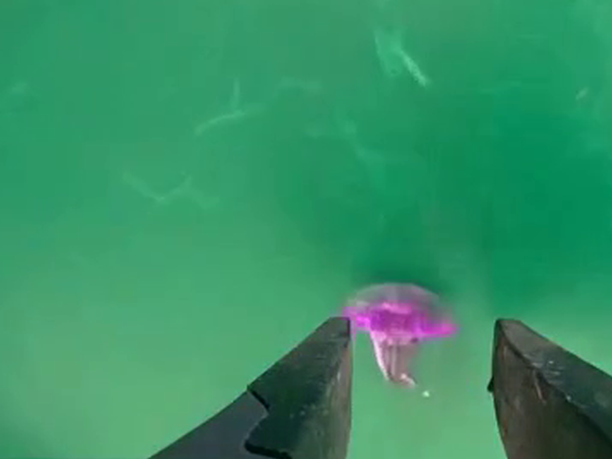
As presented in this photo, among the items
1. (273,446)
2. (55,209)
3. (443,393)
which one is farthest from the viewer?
(55,209)

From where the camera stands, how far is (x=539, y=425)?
7.7 cm

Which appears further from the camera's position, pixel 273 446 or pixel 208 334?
pixel 208 334

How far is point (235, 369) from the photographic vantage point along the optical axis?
0.139m

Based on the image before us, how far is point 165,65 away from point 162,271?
4.7 cm

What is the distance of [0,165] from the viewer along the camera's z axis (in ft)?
0.486

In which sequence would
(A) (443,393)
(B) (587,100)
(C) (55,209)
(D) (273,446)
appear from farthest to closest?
1. (C) (55,209)
2. (A) (443,393)
3. (B) (587,100)
4. (D) (273,446)

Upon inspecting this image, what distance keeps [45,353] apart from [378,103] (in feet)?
0.365

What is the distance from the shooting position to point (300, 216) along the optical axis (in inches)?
4.92

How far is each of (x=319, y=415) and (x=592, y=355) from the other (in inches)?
2.75

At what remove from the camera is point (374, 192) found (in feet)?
0.388

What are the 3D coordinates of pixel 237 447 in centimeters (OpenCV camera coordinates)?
(-0.7, 2.4, 6.1)

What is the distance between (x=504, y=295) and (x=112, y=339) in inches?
3.89

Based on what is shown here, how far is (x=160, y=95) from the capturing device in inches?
5.10

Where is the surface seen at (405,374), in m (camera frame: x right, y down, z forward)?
(0.023, 0.033, 0.124)

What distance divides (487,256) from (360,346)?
0.118ft

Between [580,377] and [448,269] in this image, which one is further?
[448,269]

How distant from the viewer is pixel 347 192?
0.394ft

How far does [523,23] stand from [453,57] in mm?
14

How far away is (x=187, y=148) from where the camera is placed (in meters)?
0.130

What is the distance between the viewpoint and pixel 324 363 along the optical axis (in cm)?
8.3

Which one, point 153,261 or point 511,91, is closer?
point 511,91

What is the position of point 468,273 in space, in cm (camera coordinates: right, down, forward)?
(3.5, 0.9, 11.5)
